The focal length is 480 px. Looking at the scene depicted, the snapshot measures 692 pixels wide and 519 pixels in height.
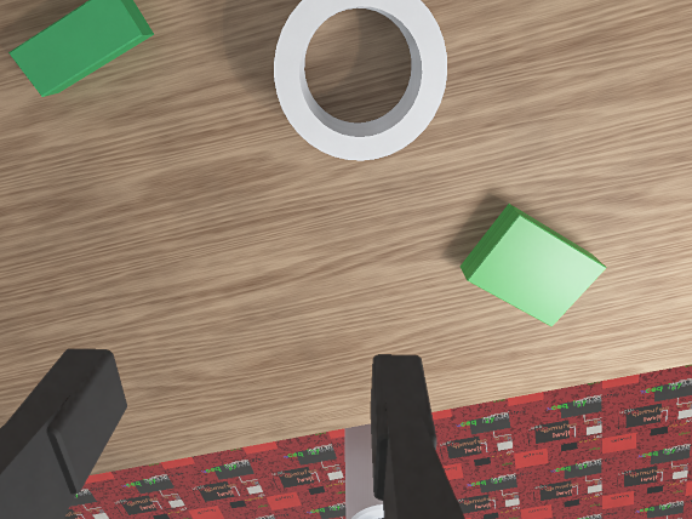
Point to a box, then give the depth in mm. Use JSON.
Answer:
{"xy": [531, 266], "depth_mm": 381}

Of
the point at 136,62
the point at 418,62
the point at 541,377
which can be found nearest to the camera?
the point at 418,62

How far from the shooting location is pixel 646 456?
5.782 ft

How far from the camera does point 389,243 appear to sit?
39.9cm

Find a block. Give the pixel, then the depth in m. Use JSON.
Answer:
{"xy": [83, 41], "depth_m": 0.306}

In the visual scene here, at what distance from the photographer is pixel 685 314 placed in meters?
0.435

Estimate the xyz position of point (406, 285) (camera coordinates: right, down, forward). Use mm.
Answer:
(53, 23, 418)

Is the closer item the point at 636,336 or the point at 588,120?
the point at 588,120

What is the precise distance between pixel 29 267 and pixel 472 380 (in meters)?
0.410

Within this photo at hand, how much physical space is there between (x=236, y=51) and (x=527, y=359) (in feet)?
1.204

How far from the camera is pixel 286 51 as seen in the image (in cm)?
28.8

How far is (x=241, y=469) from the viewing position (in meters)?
1.767

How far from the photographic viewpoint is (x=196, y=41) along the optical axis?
0.329 metres

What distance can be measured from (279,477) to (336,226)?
5.393 feet

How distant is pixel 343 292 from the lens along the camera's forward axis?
42.0cm

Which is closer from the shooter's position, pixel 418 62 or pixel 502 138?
pixel 418 62

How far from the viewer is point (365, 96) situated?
13.63 inches

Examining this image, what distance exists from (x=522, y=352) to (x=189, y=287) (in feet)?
1.020

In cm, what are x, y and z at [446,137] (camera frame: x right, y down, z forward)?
(7.6, -9.2, 36.0)
